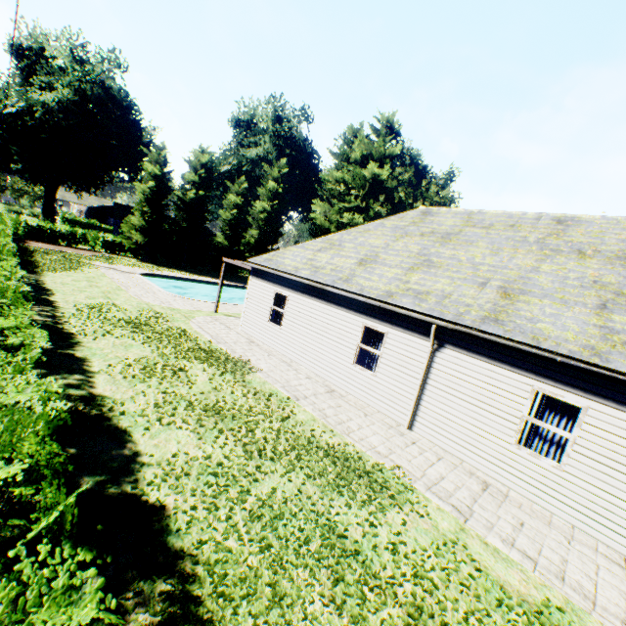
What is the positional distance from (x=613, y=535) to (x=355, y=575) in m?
5.76

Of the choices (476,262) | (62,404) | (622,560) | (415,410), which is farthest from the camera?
(476,262)

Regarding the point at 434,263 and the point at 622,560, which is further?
the point at 434,263

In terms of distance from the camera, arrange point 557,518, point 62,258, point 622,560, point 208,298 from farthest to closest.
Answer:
point 208,298 → point 62,258 → point 557,518 → point 622,560

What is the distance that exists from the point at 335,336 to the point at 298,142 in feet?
171

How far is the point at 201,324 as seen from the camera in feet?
49.4

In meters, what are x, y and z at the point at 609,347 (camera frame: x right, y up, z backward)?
(6.24, -0.73, -6.58)

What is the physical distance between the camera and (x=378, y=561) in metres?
4.69

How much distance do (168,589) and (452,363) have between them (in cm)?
763

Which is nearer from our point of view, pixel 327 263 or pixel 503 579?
pixel 503 579

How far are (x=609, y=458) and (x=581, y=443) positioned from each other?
1.54 ft

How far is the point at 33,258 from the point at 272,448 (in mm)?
23197

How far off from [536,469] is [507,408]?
54.5 inches

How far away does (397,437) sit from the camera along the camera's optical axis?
28.3ft

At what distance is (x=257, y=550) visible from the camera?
434 cm

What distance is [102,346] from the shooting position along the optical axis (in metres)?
9.82

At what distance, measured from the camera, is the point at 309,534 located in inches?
190

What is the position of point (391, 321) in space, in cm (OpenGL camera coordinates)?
(250, -26, -994)

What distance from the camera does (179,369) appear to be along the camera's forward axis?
951 cm

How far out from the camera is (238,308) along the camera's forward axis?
21.0 meters

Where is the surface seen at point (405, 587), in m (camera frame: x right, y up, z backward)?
(1.30, -3.85, -4.39)

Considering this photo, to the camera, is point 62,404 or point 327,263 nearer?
point 62,404

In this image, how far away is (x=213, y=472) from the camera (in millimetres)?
5578
